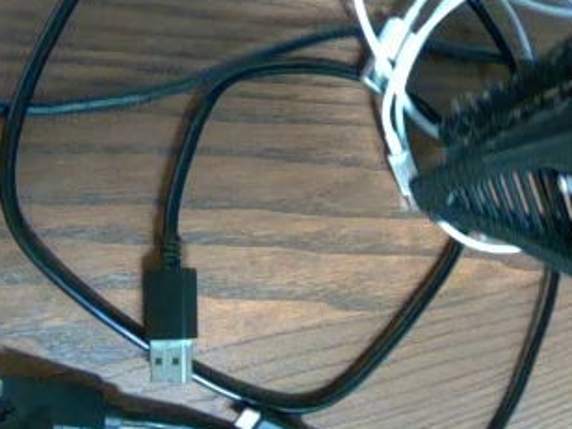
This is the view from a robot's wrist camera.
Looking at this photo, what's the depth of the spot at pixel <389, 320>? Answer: 226 mm from the camera.
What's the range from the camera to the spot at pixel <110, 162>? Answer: Maybe 187 mm.
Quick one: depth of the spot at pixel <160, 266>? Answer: The depth is 190 mm.
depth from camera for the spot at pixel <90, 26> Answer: Around 187 mm.
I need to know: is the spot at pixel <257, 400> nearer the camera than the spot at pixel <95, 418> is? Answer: No
